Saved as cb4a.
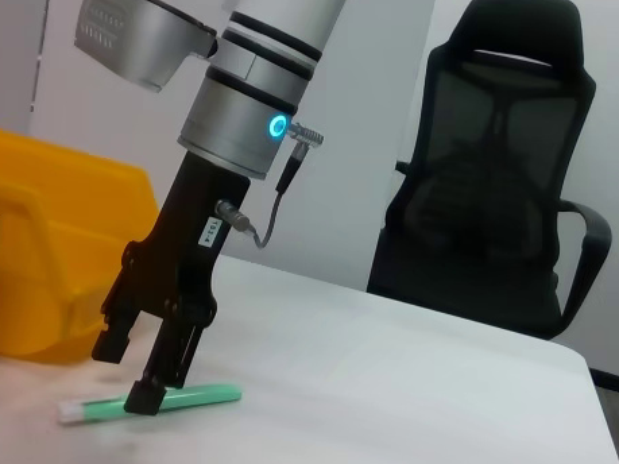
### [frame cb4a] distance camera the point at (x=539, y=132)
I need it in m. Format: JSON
{"result_m": 2.28}

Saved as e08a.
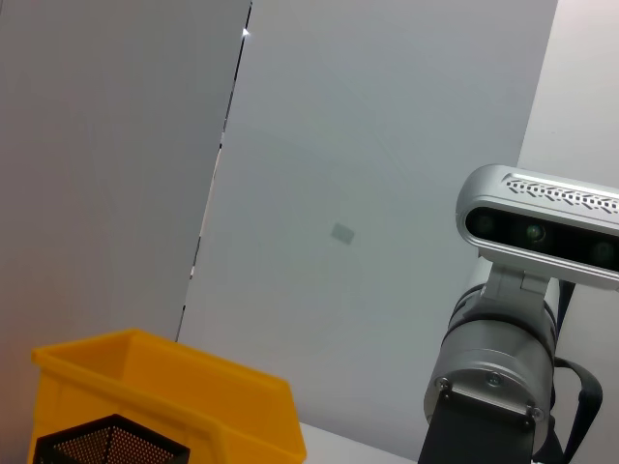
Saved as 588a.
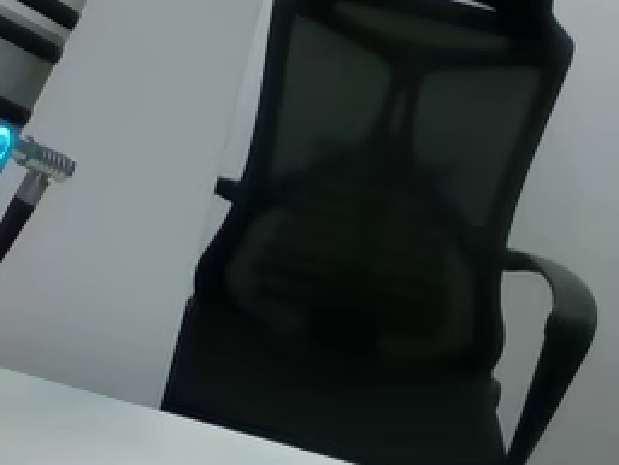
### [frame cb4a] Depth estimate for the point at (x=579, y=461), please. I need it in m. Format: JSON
{"result_m": 0.58}

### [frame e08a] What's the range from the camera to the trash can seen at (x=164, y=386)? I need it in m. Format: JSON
{"result_m": 0.60}

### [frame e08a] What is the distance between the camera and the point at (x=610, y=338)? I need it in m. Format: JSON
{"result_m": 2.47}

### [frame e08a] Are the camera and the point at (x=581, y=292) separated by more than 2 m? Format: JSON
{"result": true}

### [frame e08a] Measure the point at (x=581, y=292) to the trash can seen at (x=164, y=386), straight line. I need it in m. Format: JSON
{"result_m": 2.29}

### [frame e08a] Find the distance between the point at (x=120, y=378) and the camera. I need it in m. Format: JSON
{"result_m": 0.60}

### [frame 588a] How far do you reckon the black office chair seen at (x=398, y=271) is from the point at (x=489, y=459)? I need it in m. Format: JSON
{"result_m": 0.39}

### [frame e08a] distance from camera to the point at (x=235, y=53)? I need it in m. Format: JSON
{"result_m": 0.79}

